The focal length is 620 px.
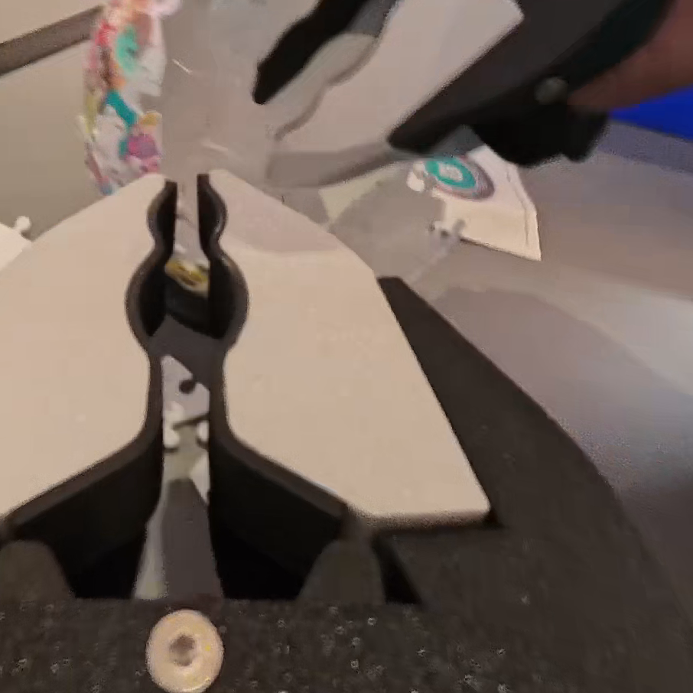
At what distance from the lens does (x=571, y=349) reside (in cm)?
28.6

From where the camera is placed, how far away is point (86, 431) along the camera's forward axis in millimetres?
69

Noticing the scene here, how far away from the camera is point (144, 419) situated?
0.236 ft

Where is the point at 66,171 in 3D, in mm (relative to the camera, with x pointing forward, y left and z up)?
(241, 121, 75)

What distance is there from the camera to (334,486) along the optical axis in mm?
71

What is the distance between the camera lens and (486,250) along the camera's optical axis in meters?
0.303

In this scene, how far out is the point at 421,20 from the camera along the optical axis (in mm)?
141

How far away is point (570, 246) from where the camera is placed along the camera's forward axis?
32.4 cm

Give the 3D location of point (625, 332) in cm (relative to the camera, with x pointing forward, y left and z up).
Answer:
(30.2, -11.2, 1.1)

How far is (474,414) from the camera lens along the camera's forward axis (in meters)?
0.082

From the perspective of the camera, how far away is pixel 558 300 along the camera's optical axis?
299mm

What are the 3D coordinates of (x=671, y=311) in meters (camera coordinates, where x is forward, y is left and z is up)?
(0.320, -0.138, 0.021)

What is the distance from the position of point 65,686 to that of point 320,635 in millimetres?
20
